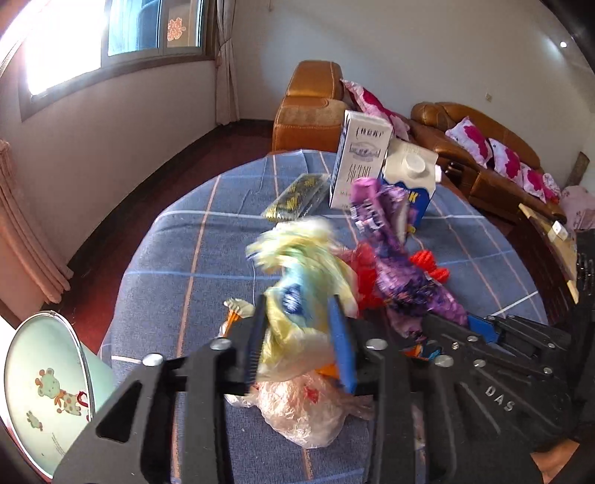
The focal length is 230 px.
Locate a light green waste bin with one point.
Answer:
(45, 391)

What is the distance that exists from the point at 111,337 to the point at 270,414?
0.528 feet

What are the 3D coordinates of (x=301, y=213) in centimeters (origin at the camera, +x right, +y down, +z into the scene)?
(0.4, -3.8, 28.1)

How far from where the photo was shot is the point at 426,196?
0.844 ft

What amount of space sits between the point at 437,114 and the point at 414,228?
2.211m

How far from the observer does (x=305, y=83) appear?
41.51 inches

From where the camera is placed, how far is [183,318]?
0.172 meters

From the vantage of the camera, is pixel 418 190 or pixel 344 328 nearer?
pixel 344 328

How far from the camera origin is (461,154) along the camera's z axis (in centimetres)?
133.5

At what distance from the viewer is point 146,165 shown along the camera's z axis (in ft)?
4.146

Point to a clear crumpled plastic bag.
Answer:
(309, 410)

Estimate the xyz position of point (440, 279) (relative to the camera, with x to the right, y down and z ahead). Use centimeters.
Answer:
(14.9, 3.7, 20.4)

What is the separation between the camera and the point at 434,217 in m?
0.324

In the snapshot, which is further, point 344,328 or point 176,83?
point 176,83

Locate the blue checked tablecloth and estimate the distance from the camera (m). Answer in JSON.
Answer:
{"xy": [179, 253], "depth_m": 0.219}

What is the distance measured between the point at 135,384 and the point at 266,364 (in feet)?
0.199

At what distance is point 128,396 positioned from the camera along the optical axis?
4.4cm

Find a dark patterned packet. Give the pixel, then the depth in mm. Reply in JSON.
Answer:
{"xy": [298, 197], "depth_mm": 296}

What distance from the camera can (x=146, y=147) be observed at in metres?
1.207

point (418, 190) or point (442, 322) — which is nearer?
point (442, 322)

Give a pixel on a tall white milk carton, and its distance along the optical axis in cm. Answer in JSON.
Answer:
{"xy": [359, 164], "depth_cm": 26.7}

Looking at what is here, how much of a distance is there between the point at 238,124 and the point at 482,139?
2593mm
